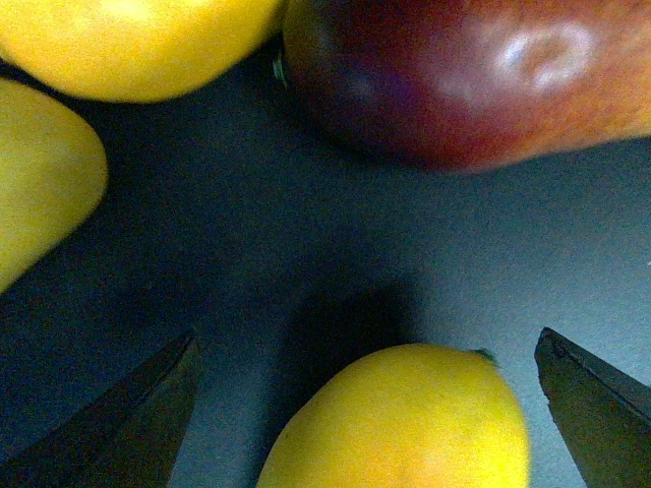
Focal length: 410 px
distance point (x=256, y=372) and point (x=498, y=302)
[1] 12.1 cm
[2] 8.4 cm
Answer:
[2]
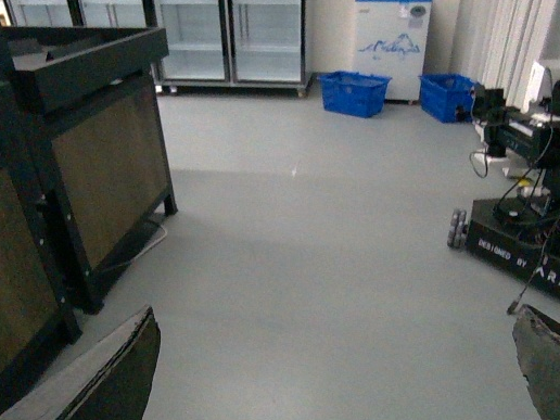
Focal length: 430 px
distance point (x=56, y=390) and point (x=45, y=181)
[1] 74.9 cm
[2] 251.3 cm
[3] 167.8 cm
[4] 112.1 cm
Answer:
[4]
